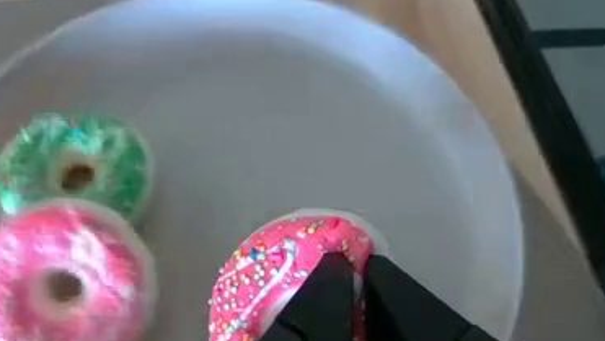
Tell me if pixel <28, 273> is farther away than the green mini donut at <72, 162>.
no
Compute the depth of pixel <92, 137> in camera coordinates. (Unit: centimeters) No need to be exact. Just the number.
17
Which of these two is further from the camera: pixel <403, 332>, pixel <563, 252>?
pixel <563, 252>
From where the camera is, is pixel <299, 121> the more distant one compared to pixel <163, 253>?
yes
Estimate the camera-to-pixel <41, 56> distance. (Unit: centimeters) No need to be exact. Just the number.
19
